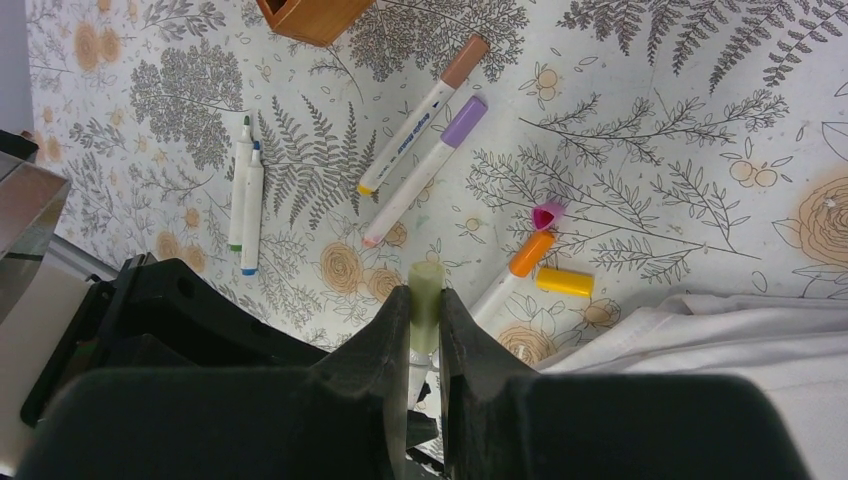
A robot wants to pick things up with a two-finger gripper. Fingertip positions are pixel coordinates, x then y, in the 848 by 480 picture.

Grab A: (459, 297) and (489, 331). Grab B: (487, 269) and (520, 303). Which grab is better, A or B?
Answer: B

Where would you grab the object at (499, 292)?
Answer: [[473, 252], [538, 318]]

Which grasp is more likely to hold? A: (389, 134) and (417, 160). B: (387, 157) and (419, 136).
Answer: A

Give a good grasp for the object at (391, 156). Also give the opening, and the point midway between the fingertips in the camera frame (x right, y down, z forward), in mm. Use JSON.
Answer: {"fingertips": [[405, 107], [435, 139]], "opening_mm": 29, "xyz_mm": [-5, -76, 271]}

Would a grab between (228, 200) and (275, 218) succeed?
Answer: Yes

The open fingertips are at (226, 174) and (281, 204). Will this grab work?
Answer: Yes

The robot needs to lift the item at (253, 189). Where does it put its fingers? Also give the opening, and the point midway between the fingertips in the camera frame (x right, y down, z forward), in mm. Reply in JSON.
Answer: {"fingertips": [[228, 199], [276, 200]], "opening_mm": 57, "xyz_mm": [-144, -37, 354]}

